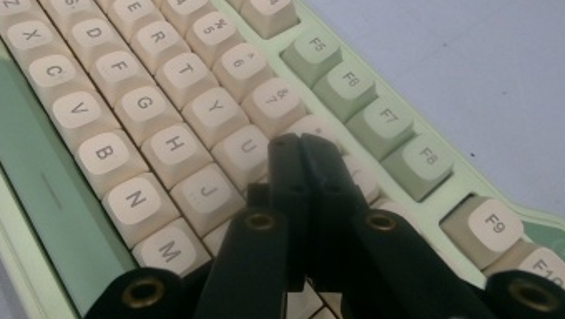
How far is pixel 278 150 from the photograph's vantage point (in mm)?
94

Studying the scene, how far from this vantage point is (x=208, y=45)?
132mm

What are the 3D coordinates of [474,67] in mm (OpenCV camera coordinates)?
(107, -52, 205)

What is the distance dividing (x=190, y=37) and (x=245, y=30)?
2.3cm

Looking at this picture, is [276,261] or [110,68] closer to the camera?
[276,261]

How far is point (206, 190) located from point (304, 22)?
0.280 ft

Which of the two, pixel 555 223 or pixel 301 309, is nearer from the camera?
pixel 301 309

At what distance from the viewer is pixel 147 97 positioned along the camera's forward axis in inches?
4.76

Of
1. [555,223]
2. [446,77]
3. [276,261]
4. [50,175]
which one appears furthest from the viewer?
[446,77]

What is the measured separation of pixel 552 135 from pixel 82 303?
222 mm

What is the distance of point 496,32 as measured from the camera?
22.4 cm

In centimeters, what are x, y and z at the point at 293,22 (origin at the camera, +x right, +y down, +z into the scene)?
(0.4, -5.7, 14.9)

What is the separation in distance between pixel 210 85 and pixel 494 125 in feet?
0.481

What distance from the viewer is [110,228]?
4.09 inches

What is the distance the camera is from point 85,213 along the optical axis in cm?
10.2

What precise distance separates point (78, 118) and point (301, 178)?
7.8 centimetres

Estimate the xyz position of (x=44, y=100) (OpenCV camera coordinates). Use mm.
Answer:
(-80, -20, 117)

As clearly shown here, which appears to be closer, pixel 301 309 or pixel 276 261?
pixel 276 261

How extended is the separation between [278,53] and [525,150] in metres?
0.134

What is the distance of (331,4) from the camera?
0.684 ft

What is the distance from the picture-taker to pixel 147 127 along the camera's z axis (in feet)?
0.382

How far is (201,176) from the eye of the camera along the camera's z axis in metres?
0.111

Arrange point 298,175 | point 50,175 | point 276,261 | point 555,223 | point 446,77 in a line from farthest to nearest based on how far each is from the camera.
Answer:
point 446,77, point 555,223, point 50,175, point 298,175, point 276,261
